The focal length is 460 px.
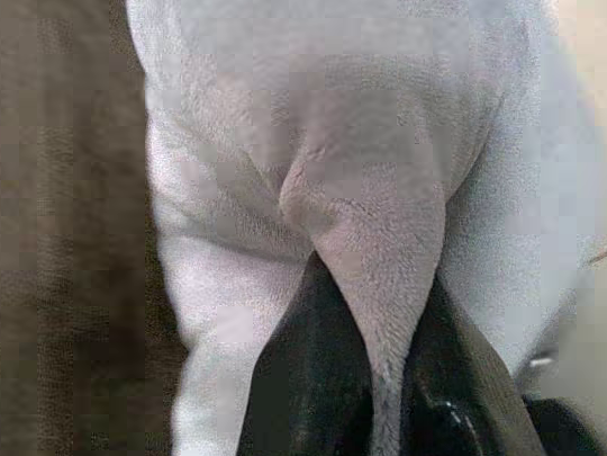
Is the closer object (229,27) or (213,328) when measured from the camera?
(229,27)

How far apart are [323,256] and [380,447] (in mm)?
27

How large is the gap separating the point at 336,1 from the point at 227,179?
5.3 cm

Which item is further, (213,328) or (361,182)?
(213,328)

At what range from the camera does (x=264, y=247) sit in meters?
0.118

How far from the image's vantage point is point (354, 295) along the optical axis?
6.4 cm

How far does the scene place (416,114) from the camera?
2.65 inches

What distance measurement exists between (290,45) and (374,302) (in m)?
0.039

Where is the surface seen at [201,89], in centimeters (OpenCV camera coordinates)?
(-1.8, -2.5, 8.2)

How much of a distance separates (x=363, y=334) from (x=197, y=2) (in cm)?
5.9

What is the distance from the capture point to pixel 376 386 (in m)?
0.060

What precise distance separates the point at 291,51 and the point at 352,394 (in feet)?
0.158

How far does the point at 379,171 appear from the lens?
64 millimetres

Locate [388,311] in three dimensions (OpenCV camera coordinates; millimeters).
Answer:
(12, 12, 63)

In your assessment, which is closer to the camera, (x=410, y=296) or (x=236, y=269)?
(x=410, y=296)

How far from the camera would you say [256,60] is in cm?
7.0

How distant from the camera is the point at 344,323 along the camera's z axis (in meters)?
0.063

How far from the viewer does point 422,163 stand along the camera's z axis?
66mm

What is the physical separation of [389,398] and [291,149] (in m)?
0.037

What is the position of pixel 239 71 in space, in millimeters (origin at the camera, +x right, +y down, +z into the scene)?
(-10, -25, 72)

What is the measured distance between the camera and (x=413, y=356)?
0.060 metres
